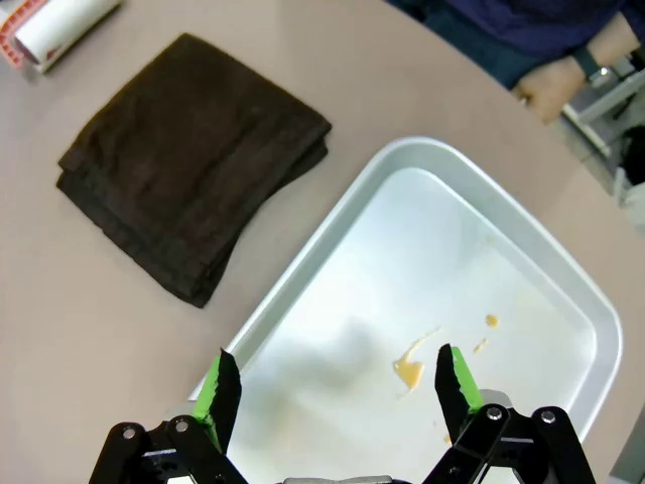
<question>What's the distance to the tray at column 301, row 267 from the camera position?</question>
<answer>That's 23.0 centimeters.</answer>
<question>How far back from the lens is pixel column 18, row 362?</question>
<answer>Roughly 21.0 centimeters.</answer>
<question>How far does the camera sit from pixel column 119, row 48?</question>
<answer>The camera is 26.2 centimeters from pixel column 119, row 48.</answer>
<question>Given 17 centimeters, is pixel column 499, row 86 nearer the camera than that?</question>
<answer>No.</answer>
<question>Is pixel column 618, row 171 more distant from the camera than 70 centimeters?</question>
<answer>Yes.</answer>
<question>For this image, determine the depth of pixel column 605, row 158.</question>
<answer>Maybe 130.2 centimeters.</answer>
